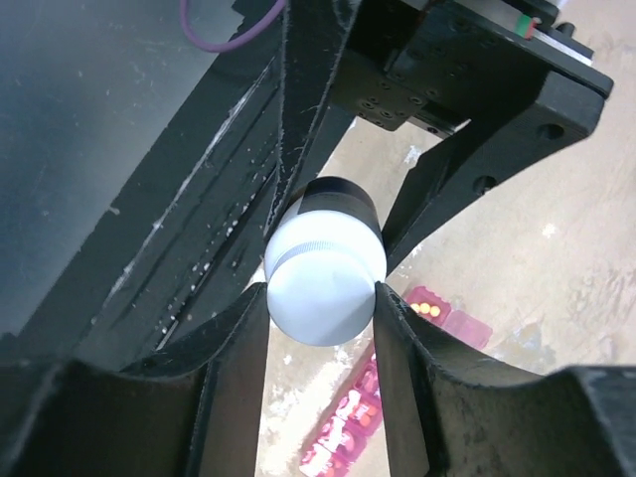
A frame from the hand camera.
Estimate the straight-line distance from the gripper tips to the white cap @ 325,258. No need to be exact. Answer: approximately 2 cm
